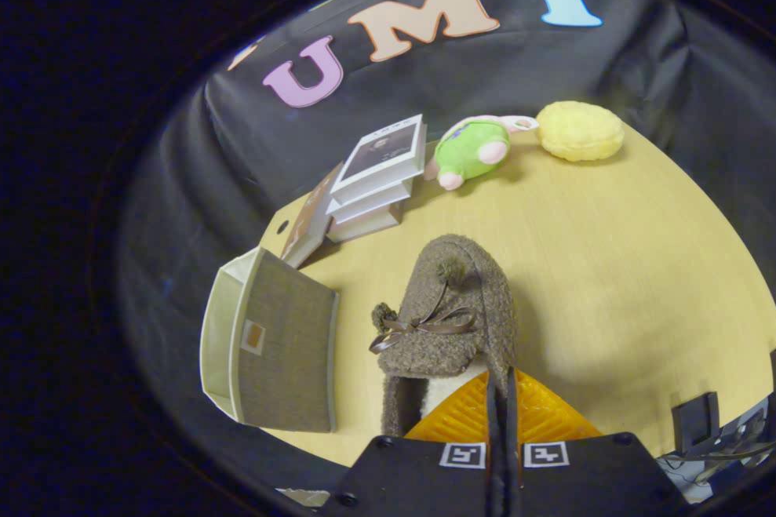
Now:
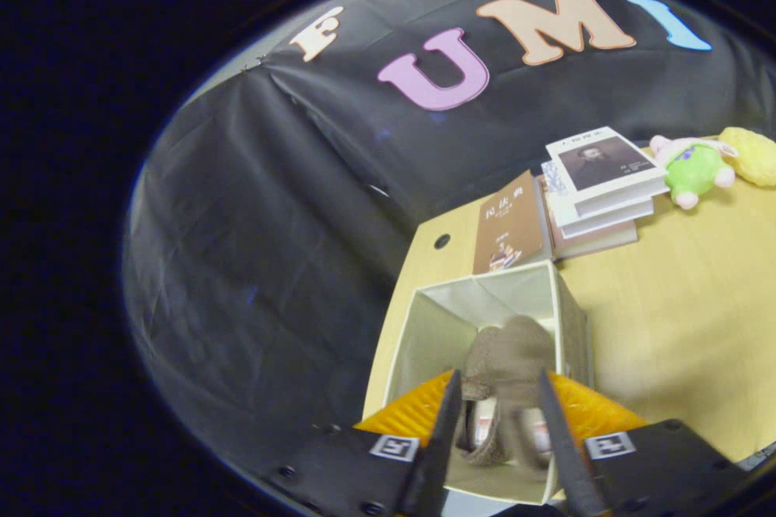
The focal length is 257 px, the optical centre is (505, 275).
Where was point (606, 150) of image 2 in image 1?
[393, 138]
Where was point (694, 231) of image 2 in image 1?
[456, 213]
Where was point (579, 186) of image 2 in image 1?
[345, 176]
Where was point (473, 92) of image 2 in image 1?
[328, 89]
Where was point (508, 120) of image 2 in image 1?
[353, 112]
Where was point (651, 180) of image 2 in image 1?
[397, 165]
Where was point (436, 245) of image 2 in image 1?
[278, 231]
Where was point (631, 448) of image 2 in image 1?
on the gripper
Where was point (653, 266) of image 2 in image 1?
[399, 248]
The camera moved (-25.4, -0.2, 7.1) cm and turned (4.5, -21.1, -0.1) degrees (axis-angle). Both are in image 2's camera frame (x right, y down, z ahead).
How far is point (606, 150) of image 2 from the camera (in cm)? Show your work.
Same point in image 1: (393, 138)
Lens distortion: too large to triangulate
Depth by eye ≈ 41.9 cm
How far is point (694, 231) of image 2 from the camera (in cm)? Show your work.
Same point in image 1: (456, 213)
Lens distortion: too large to triangulate
Depth by eye ≈ 34.9 cm
